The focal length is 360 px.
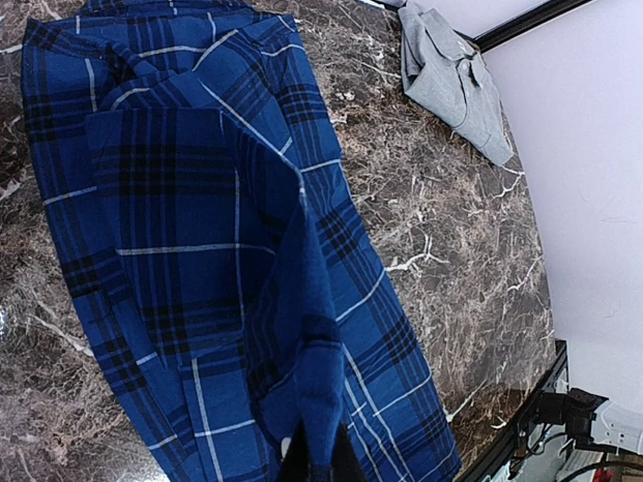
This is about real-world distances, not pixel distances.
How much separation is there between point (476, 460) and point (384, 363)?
0.976 ft

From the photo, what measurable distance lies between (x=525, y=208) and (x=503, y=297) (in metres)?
0.213

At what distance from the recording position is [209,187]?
0.802ft

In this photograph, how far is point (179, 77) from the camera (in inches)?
9.20

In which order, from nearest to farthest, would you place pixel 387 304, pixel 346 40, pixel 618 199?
1. pixel 387 304
2. pixel 346 40
3. pixel 618 199

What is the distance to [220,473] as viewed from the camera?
0.228 meters

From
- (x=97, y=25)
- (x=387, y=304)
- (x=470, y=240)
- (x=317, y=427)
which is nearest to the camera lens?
(x=317, y=427)

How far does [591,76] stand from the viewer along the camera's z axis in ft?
1.731

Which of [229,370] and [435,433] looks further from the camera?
[435,433]

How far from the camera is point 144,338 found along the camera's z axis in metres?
0.219

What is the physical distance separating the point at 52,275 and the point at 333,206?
0.241 metres

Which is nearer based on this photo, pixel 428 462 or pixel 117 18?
pixel 117 18

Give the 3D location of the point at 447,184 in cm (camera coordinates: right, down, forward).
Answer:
(17.4, -7.8, 46.5)

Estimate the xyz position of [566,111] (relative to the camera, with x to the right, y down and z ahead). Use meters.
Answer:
(0.521, -0.274, 0.594)

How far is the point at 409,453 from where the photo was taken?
336mm

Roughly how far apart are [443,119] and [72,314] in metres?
0.493

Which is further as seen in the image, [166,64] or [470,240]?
[470,240]

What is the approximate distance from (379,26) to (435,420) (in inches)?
20.62

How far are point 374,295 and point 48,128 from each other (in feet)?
1.021

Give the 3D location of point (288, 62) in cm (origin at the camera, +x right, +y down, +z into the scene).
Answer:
(-3.0, -16.8, 30.6)

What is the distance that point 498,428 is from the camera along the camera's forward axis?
475 millimetres

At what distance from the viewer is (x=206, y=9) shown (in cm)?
27.0

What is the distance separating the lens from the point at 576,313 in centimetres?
66.1
